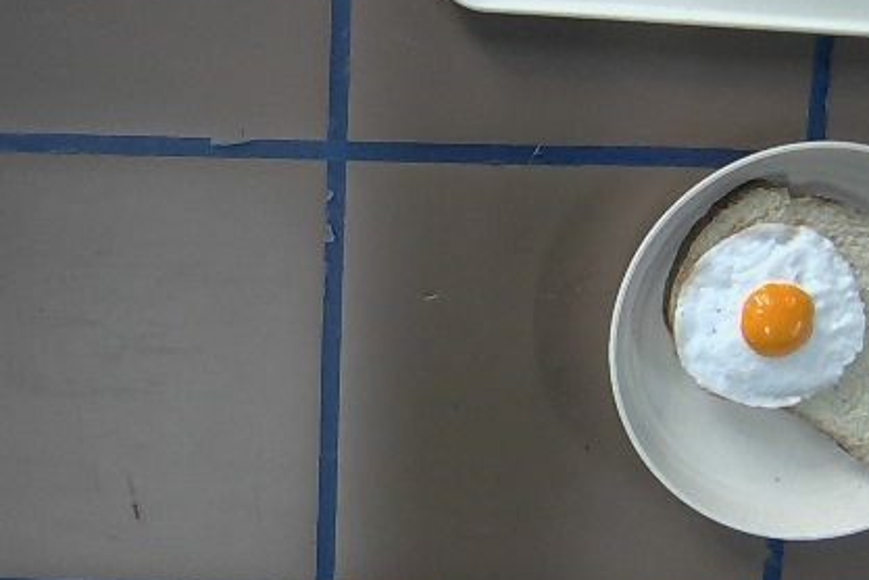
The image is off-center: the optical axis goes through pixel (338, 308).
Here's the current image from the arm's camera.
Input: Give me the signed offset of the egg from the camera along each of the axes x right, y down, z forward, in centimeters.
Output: (20.8, 0.3, 46.5)
